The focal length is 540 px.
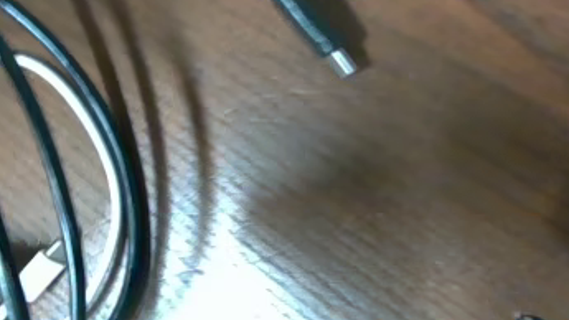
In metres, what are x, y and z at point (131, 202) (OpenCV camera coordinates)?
(-0.044, 0.012, 0.150)

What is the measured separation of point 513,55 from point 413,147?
3.0cm

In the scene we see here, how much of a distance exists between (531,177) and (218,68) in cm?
8.1

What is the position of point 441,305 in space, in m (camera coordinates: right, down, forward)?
(0.037, 0.035, 0.133)

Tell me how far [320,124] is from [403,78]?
0.074 feet

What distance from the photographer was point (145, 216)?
6.04 inches

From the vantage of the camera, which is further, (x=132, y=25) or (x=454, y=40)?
(x=132, y=25)

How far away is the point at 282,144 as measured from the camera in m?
0.143

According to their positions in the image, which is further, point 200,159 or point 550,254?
point 200,159

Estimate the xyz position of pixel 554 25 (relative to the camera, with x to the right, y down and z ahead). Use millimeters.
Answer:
(59, -29, 127)

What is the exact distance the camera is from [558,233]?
12.7 cm

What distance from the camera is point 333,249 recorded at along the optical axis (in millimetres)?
139

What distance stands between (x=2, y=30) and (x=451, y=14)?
13.4cm

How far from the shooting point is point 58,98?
0.161 metres

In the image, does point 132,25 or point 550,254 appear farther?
point 132,25

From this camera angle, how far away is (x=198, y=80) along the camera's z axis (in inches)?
5.85

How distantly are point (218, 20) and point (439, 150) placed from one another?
0.219ft

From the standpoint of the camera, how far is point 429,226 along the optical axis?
133 millimetres

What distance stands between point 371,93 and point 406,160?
0.73 inches

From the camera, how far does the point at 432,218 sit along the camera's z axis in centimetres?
13.3

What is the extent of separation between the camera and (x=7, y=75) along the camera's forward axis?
15.7 centimetres
